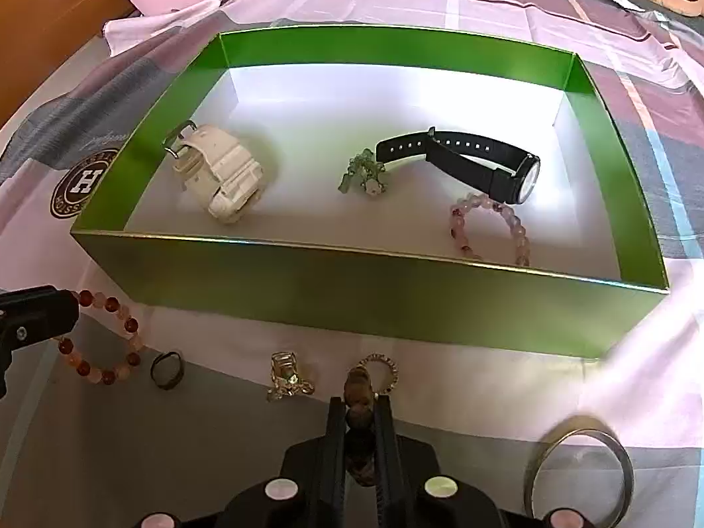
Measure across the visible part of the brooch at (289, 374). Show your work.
Physical size ≈ 2.2 cm
Opposite edges: (288, 351), (291, 396)
Size in the image = √((291 - 288)² + (396 - 351)²) = 45 px
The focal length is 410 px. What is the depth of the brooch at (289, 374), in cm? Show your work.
Depth = focal length × physical size / size in the image = 410 × 2.2 / 45 = 20.0 cm
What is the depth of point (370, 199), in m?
0.25
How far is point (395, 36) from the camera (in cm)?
24.5
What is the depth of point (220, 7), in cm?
40.4
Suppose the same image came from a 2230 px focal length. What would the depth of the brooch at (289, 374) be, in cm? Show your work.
Depth = focal length × physical size / size in the image = 2230 × 2.2 / 45 = 109.0 cm
